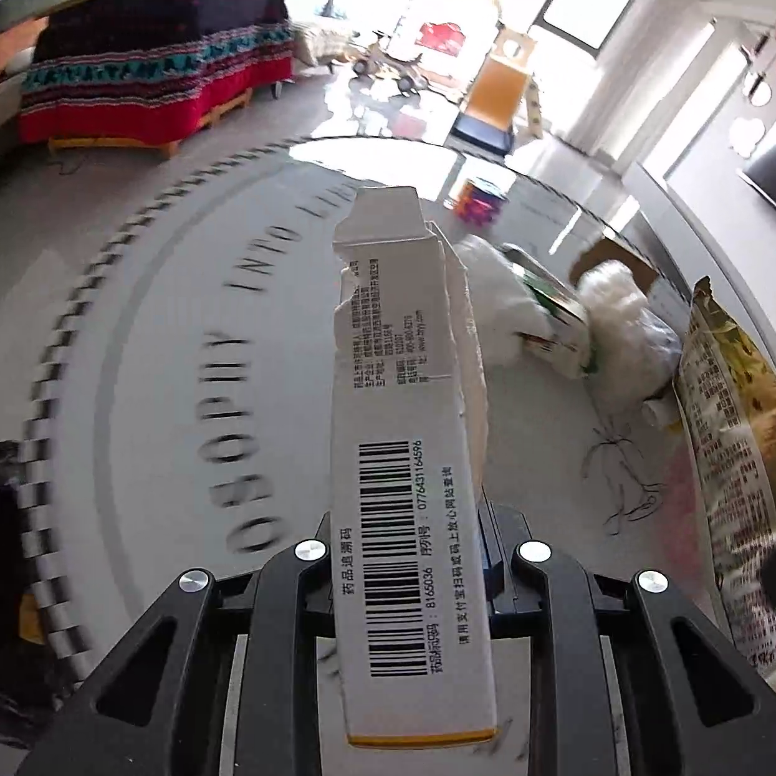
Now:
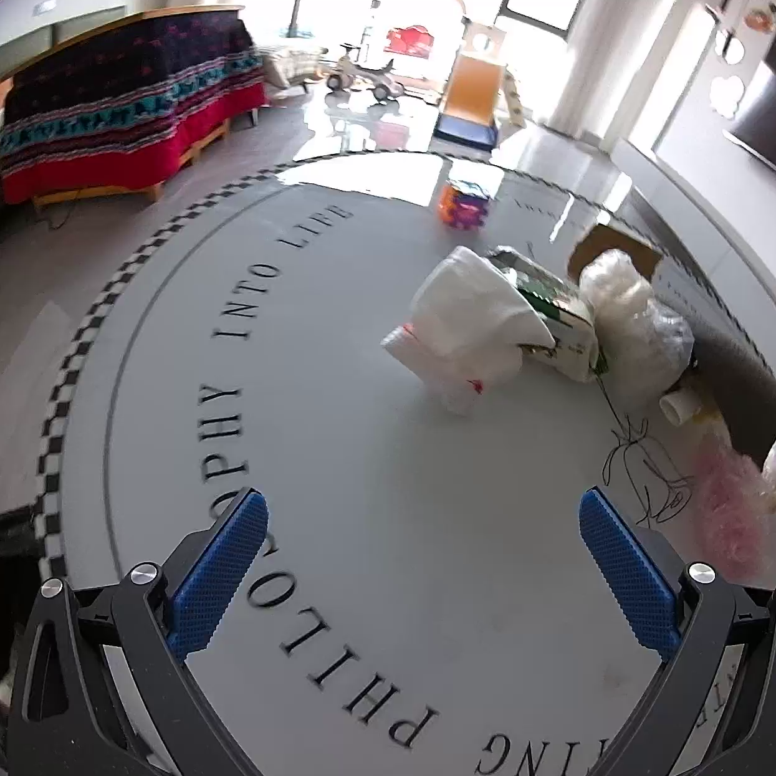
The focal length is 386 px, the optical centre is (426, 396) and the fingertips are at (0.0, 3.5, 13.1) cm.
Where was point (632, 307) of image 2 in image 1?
[626, 314]
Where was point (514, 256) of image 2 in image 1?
[520, 254]
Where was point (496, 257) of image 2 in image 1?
[504, 252]
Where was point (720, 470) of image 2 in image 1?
[691, 480]
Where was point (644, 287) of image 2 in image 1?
[640, 298]
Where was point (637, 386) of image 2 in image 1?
[622, 389]
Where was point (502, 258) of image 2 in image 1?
[508, 255]
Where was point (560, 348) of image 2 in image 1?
[555, 343]
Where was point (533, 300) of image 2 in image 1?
[536, 294]
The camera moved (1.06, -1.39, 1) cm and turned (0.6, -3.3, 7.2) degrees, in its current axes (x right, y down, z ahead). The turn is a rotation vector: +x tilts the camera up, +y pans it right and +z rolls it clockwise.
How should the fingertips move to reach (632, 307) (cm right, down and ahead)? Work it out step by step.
Same point in image 1: (626, 314)
Lens distortion: too large to triangulate
Depth ~ 21.5 cm
Right of the camera ~ 13.0 cm
Down from the camera ~ -5.6 cm
From the fingertips = (right, down, depth) - fingertips = (13.0, -5.6, 21.5) - (0.0, 3.5, 13.1) = (13.0, -9.1, 8.4) cm
Between the fingers? no
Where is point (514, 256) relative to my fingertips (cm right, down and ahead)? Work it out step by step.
Same point in image 1: (520, 254)
Lens distortion: too large to triangulate
Depth ~ 28.4 cm
Right of the camera ~ 6.9 cm
Down from the camera ~ -11.0 cm
From the fingertips = (right, down, depth) - fingertips = (6.9, -11.0, 28.4) - (0.0, 3.5, 13.1) = (6.9, -14.5, 15.3) cm
Between the fingers? no
